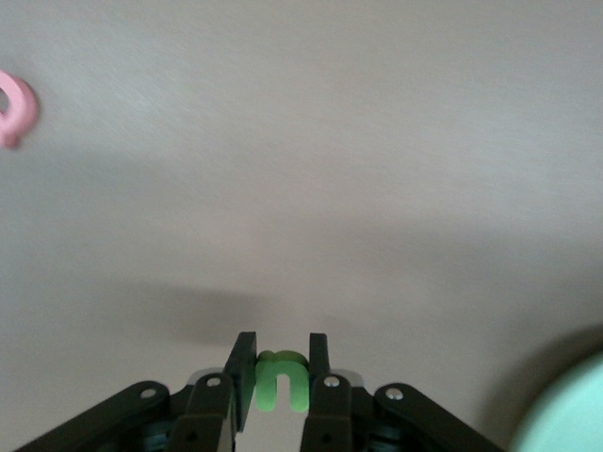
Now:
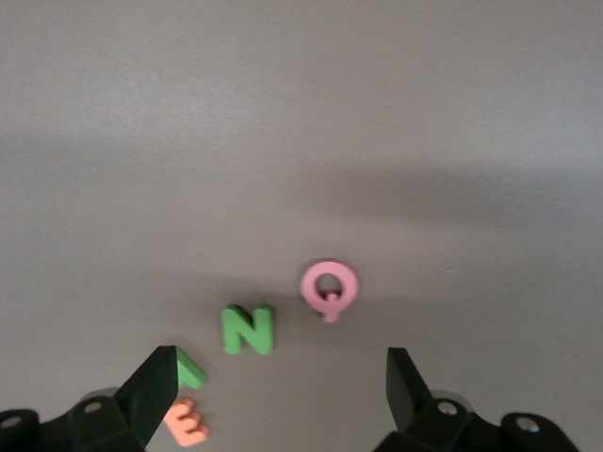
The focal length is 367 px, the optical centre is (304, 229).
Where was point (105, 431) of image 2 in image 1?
on the gripper
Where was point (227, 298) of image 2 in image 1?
out of view
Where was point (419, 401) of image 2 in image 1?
on the gripper
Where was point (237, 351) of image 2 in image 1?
out of view
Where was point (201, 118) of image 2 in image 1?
out of view
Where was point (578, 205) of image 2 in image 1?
[280, 40]
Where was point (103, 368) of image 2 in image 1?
out of view
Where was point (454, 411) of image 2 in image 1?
on the gripper
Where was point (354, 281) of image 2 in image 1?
[23, 98]
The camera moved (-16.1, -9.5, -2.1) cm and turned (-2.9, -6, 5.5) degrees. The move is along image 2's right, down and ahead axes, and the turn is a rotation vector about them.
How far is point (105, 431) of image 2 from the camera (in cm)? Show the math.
Match in image 1: it moves with the camera, so can't triangulate
Depth by eye ≈ 9.0 cm
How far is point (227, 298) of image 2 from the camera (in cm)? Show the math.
Match in image 1: out of view, so can't triangulate
Depth by eye ≈ 23.6 cm
